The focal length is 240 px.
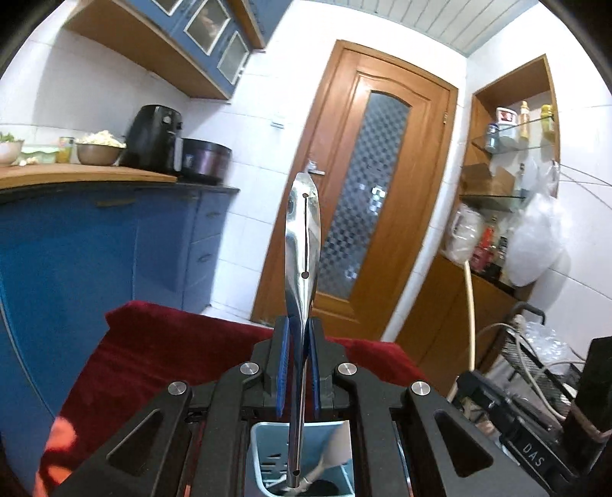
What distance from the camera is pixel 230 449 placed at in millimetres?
44

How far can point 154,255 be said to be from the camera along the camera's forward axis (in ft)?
2.324

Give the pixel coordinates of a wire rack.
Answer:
(536, 363)

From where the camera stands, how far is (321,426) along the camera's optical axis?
141 millimetres

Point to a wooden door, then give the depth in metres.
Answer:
[363, 210], 1.285 metres

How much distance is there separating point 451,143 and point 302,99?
947 millimetres

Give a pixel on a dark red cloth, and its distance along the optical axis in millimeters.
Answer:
(172, 344), 297 millimeters

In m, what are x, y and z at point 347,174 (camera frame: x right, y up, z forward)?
(0.261, 0.486, 1.237)

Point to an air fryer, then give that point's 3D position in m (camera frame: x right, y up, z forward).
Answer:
(155,137), at (-0.558, 0.475, 0.687)

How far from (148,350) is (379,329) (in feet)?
4.639

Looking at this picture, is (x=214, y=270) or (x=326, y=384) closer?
(x=326, y=384)

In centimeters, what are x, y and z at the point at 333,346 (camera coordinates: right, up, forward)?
(1.4, -3.6, 9.5)

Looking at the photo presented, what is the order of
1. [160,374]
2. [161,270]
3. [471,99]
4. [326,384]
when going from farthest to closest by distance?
[471,99], [161,270], [160,374], [326,384]

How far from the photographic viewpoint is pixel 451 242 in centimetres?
104.1

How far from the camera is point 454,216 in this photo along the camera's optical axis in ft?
3.477

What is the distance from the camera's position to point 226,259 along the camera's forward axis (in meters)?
1.401

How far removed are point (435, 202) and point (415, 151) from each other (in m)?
0.321

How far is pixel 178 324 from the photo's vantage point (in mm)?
344

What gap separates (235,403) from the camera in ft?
0.201

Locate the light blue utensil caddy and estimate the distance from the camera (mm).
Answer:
[264, 436], 128 mm

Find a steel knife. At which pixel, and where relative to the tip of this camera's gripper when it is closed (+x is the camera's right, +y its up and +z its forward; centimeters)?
(302, 237), offset (0.1, 4.9, 0.2)

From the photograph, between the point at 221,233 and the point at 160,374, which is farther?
the point at 221,233

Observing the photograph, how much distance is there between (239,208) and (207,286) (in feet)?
1.679
